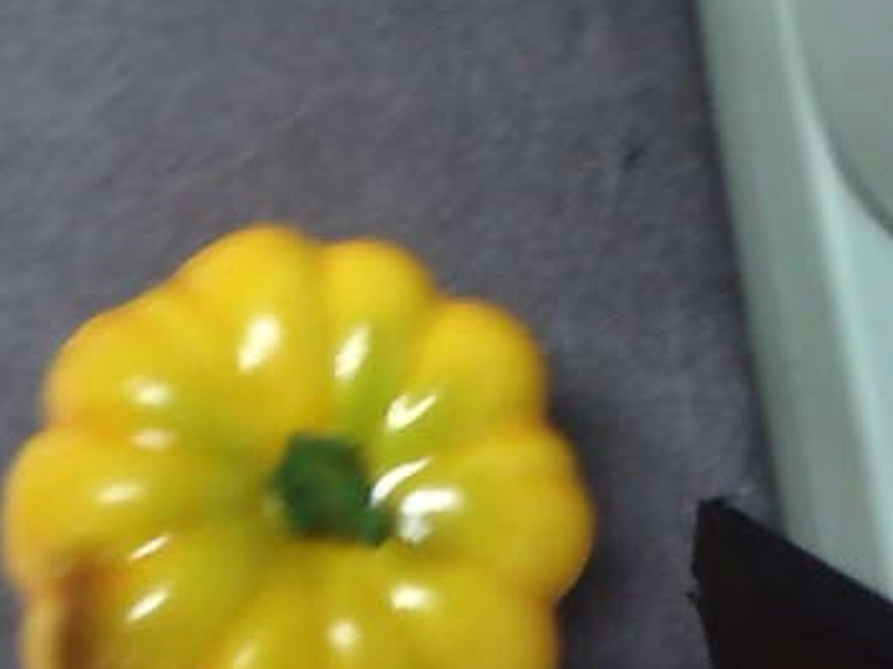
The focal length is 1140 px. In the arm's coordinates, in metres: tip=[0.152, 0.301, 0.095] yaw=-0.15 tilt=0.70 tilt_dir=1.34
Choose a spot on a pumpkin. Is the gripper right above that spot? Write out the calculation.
Pumpkin: at (295, 515)
Spot straight below the gripper: (329, 558)
Offset right in the picture ~ -0.005 m
Offset up in the picture ~ 0.005 m
Picture right, in the arm's axes = (cos(yaw), sin(yaw)) = (cos(-0.15), sin(-0.15)) = (0.989, -0.149)
Picture up, in the arm's axes = (-sin(yaw), cos(yaw)) = (0.149, 0.989)
Move = offset right * picture right + offset up * picture up = -0.005 * (0.989, -0.149) + 0.005 * (0.149, 0.989) = (-0.004, 0.006) m
Goal = tip + move = (0.152, 0.301) + (-0.004, 0.006) = (0.148, 0.307) m
Distance to move = sqrt((-0.004)**2 + 0.006**2) = 0.007 m
Lined up (within 0.02 m)? 0.007 < 0.02, so yes
